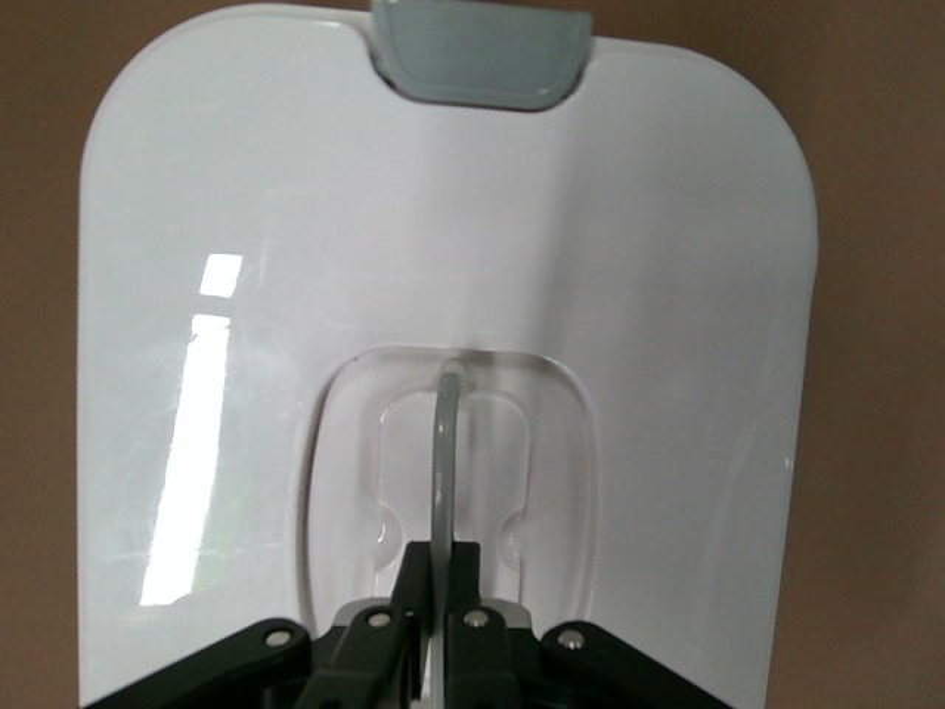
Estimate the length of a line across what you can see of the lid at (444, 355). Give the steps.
Real span ≈ 30.8 cm
Edges: (78, 353), (803, 358)
Span in the image = √((803 - 78)² + (358 - 353)²) = 725 px
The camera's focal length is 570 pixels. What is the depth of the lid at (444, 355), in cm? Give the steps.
Distance = focal length · real span / span in the image = 570 · 30.8 / 725 = 24.2 cm
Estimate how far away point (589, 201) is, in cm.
23.5
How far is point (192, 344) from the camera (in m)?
0.230
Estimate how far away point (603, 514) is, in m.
0.249
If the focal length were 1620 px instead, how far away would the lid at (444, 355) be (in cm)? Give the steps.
Distance = focal length · real span / span in the image = 1620 · 30.8 / 725 = 68.8 cm
